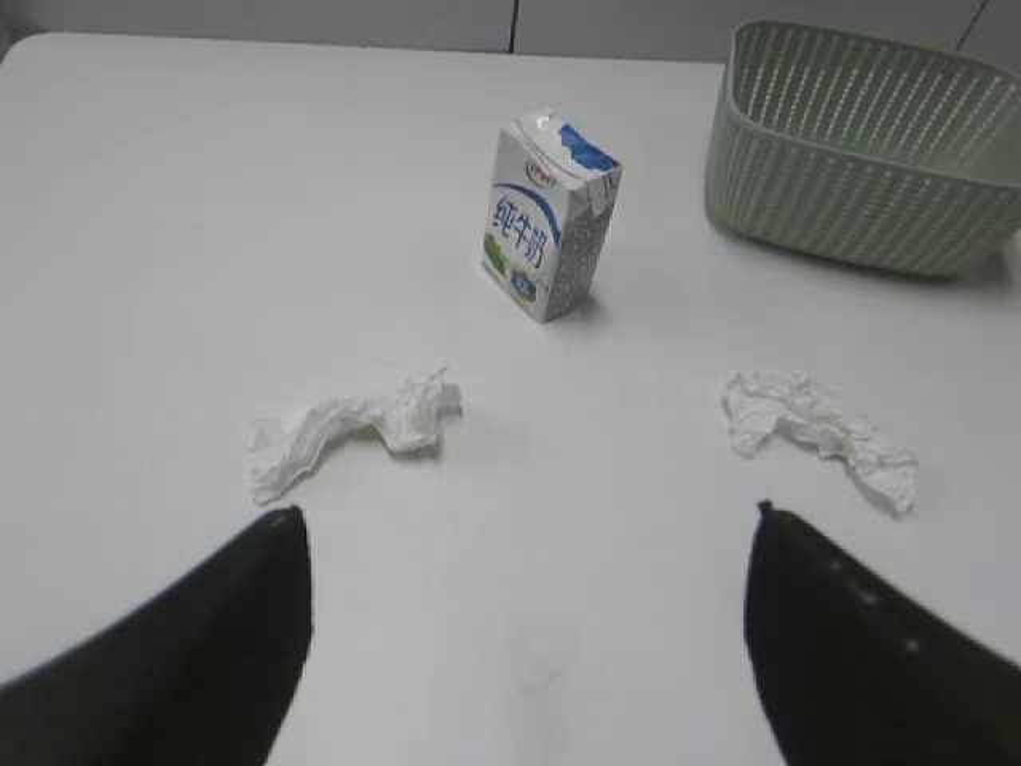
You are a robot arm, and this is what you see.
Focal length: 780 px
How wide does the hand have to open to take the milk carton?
About 7.0 centimetres
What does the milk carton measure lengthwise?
About 11.1 centimetres
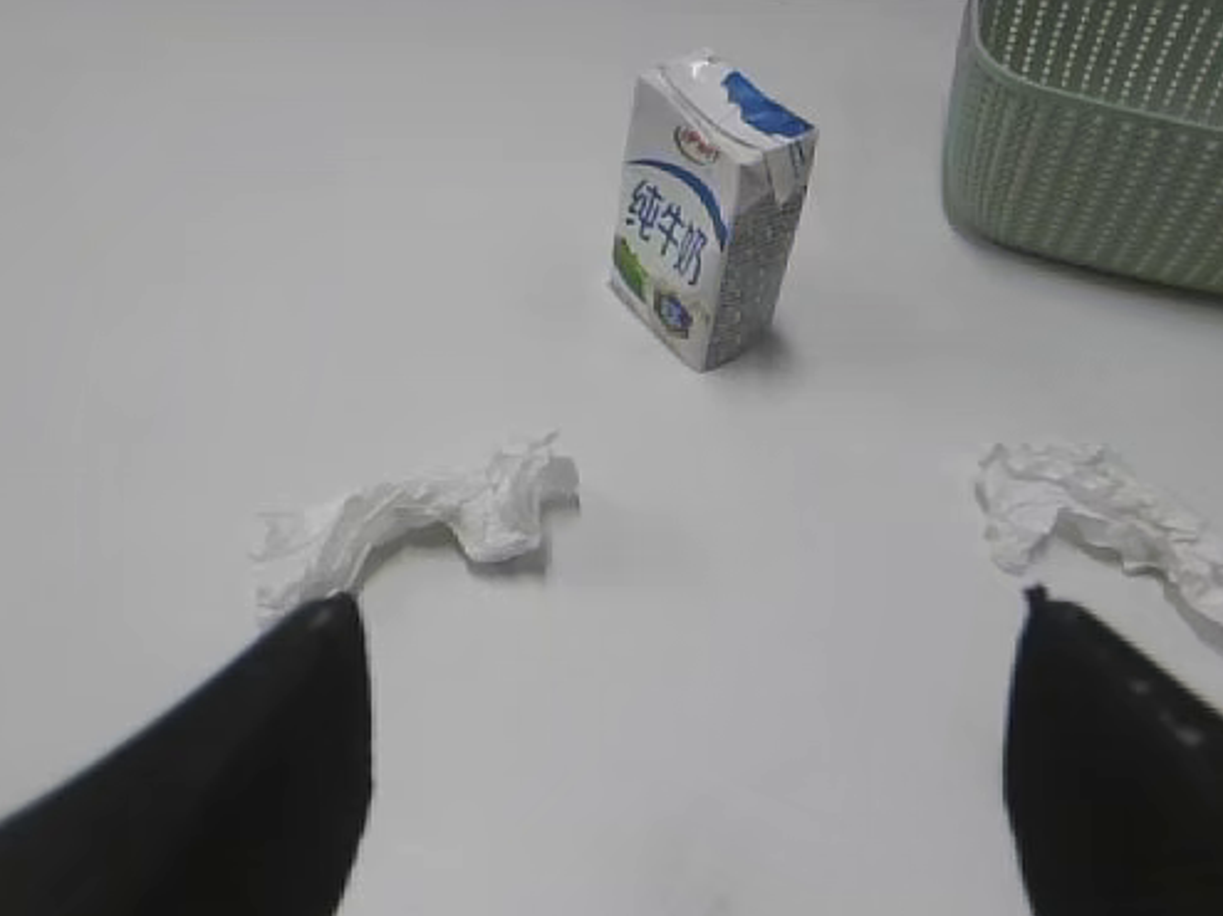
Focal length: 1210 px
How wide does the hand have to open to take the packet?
About 7.1 centimetres
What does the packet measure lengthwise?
About 11.3 centimetres
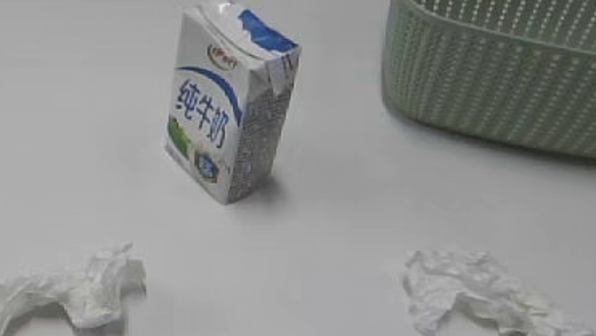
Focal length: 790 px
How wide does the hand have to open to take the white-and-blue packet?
About 6.9 centimetres
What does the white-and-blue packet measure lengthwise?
About 11.4 centimetres
